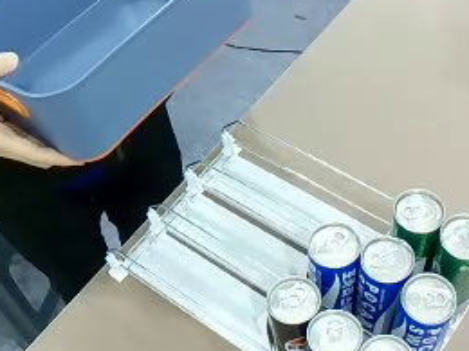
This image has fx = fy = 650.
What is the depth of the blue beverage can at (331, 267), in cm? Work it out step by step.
True span ≈ 4.5 cm
Edges: (311, 267), (358, 267)
Span in the image = 358 − 311 = 47 px
Depth = focal length × true span ÷ span in the image = 650 × 4.5 ÷ 47 = 62.2 cm
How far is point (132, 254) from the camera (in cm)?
80.2
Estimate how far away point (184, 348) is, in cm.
73.0
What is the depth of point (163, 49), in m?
0.569
